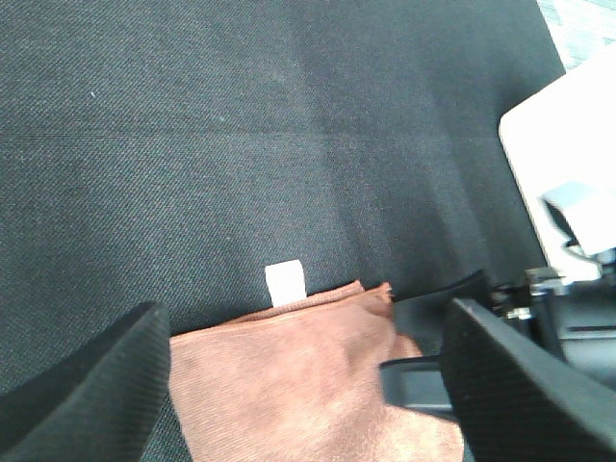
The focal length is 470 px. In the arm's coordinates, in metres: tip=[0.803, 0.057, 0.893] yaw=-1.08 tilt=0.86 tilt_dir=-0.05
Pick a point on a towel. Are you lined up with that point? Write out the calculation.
Towel: at (299, 385)
Spot straight below the gripper: (134, 357)
Error right in the image ≈ 0.104 m
Error up in the image ≈ -0.014 m
Image right, in the arm's axes = (cos(yaw), sin(yaw)) = (cos(-1.08), sin(-1.08)) = (0.471, -0.882)
Image up, in the arm's axes = (-sin(yaw), cos(yaw)) = (0.882, 0.471)
Move = error right × image right + error up × image up = 0.104 × (0.471, -0.882) + (-0.014) × (0.882, 0.471) = (0.037, -0.098) m
Goal = tip + move = (0.803, 0.057) + (0.037, -0.098) = (0.840, -0.041) m
Distance to move = √(0.037² + (-0.098)²) = 0.105 m
Lined up (within 0.02 m)? 0.105 ≥ 0.02, so no
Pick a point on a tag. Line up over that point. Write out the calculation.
Tag: at (285, 281)
Spot straight below the gripper: (134, 357)
Error right in the image ≈ 0.092 m
Error up in the image ≈ 0.051 m
Image right, in the arm's axes = (cos(yaw), sin(yaw)) = (cos(-1.08), sin(-1.08)) = (0.471, -0.882)
Image up, in the arm's axes = (-sin(yaw), cos(yaw)) = (0.882, 0.471)
Move = error right × image right + error up × image up = 0.092 × (0.471, -0.882) + 0.051 × (0.882, 0.471) = (0.088, -0.057) m
Goal = tip + move = (0.803, 0.057) + (0.088, -0.057) = (0.891, 0.000) m
Distance to move = √(0.088² + (-0.057)²) = 0.105 m
Lined up before the move (within 0.02 m)? 0.105 ≥ 0.02, so no
